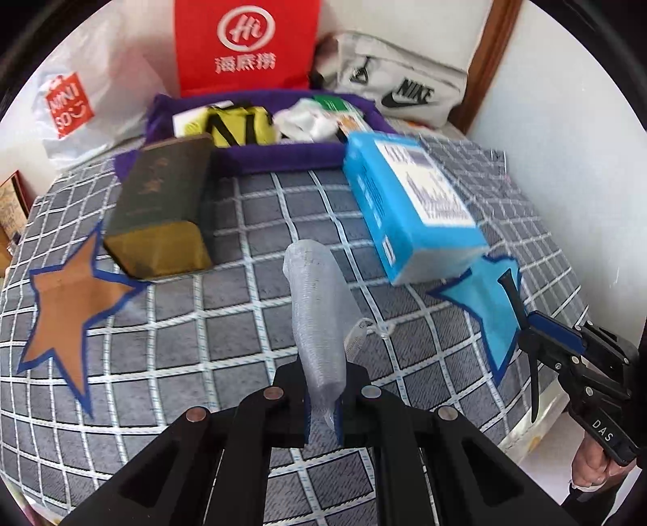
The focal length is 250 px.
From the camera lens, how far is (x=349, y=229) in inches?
8.94

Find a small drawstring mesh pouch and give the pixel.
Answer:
(319, 319)

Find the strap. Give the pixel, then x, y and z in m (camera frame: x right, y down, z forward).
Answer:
[515,299], at (0.136, 0.012, 0.133)

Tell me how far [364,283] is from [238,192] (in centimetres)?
15.2

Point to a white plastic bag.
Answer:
[77,109]

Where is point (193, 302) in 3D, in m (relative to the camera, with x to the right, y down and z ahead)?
(-0.094, 0.016, 0.169)

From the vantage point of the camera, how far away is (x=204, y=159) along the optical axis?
170mm

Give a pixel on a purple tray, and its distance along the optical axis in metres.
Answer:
[274,158], 0.234 metres

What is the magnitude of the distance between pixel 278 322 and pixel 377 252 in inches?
4.26

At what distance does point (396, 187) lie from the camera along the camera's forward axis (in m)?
0.184

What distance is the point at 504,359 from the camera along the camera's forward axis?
7.04 inches

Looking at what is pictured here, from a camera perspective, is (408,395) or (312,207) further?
(312,207)

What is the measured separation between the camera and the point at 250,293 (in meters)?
0.181

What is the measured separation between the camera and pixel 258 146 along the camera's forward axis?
221 millimetres

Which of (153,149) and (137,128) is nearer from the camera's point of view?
(153,149)

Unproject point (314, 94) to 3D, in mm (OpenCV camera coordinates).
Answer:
(-8, -318, 335)

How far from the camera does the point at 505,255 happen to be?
0.237 m

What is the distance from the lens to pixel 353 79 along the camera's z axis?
0.335 meters

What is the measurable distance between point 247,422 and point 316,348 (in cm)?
3.7

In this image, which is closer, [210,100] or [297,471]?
[297,471]

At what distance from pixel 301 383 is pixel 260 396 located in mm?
16
